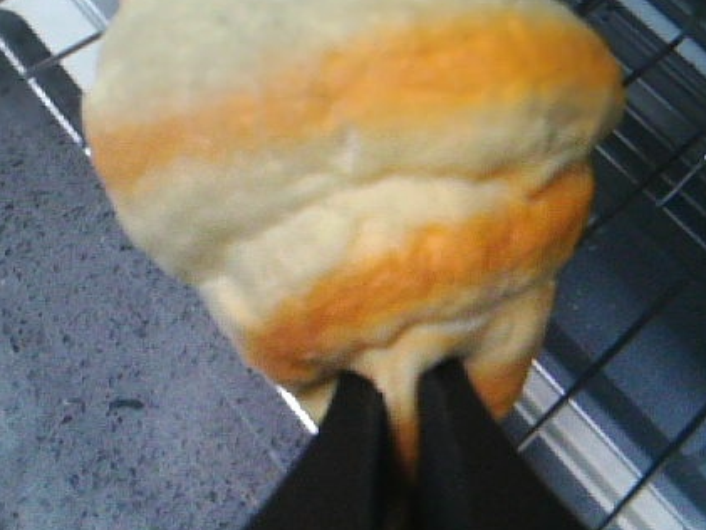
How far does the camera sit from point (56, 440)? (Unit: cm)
The depth is 23.9 cm.

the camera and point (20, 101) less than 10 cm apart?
no

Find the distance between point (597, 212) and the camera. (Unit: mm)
Around 259 mm.

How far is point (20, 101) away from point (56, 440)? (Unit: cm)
~11.5 cm

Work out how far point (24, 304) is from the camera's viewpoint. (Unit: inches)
The camera is 10.0 in from point (24, 304).

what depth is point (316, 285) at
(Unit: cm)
Point (316, 285) sits about 10.7 cm away.

